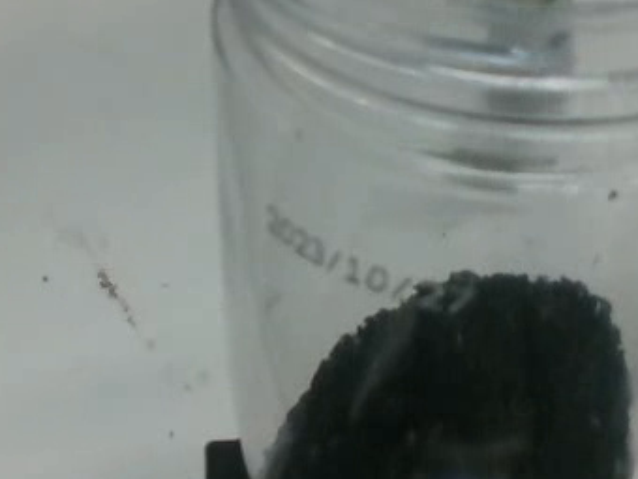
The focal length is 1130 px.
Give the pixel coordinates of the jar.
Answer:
(500,162)

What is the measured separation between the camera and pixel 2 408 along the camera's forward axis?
1.463 feet

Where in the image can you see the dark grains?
(460, 406)

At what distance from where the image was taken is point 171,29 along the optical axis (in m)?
0.608

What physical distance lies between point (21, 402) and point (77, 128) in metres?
0.170

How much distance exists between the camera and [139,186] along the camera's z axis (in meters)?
0.524

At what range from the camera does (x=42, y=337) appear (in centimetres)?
46.9

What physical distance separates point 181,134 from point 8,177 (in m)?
0.089

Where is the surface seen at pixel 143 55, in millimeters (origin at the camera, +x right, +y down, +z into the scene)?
(-92, -97, 597)

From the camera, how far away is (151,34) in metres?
0.608

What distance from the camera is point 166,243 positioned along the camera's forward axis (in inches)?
19.42

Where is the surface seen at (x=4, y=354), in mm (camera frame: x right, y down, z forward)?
(-132, 48, 467)

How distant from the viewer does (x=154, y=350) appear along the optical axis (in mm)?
451

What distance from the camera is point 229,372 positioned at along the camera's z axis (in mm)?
436
